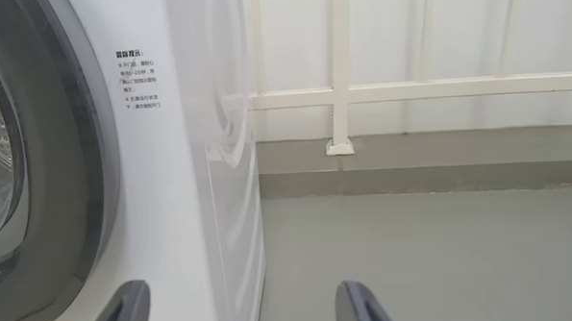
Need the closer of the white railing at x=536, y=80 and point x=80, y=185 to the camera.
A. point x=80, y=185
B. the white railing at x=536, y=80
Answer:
A
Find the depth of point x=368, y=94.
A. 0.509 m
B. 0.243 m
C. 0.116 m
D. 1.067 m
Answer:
D
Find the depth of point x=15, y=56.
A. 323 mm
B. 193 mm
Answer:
A
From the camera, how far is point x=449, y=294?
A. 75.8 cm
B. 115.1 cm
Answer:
A
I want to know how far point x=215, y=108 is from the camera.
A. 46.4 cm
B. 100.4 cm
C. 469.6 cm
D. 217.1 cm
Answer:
A
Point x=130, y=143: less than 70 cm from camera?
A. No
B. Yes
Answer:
B
